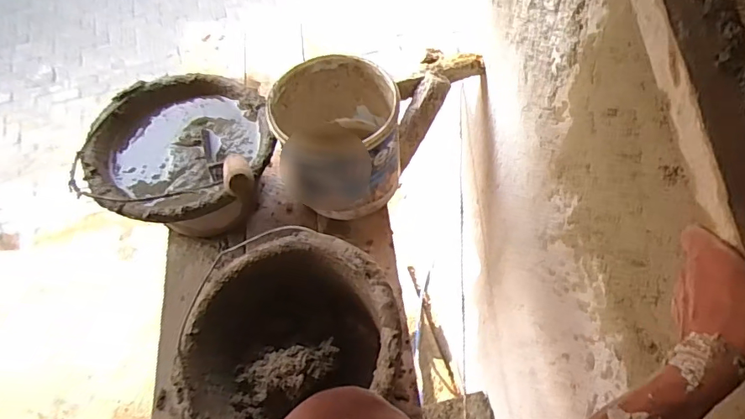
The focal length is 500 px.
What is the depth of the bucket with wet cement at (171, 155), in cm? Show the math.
Edges: (74, 156), (272, 155)
Actual size ~ 30.0 cm
Size in pixels = sqrt((272 - 74)**2 + (156 - 155)**2) = 198 px
Distance from the camera = focal length * actual size / size in pixels = 500 * 30.0 / 198 = 75.8 cm
